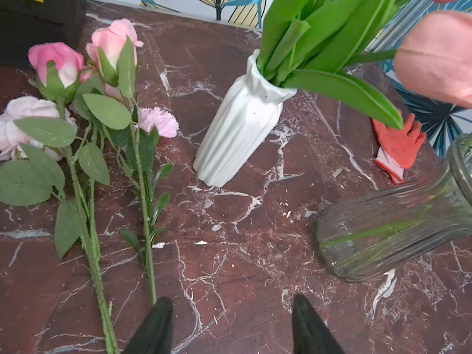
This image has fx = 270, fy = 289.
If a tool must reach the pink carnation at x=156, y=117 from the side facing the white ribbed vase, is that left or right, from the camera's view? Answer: right
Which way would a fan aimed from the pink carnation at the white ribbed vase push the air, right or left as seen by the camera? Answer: right
